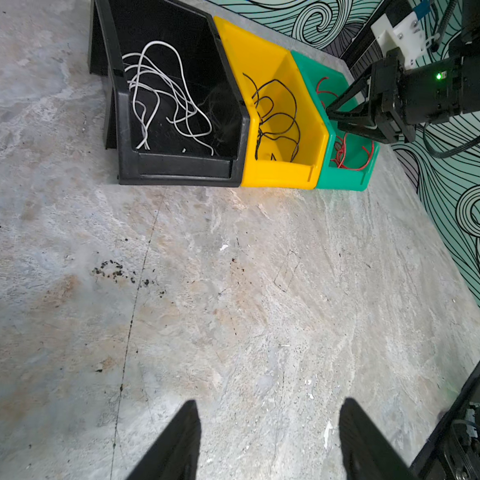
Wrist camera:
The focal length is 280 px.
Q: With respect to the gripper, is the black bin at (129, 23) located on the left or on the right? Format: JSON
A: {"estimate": "left"}
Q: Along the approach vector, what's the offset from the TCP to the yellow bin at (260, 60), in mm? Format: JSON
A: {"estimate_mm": 385}
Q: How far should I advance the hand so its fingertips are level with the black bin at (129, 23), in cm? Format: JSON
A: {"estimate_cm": 29.5}
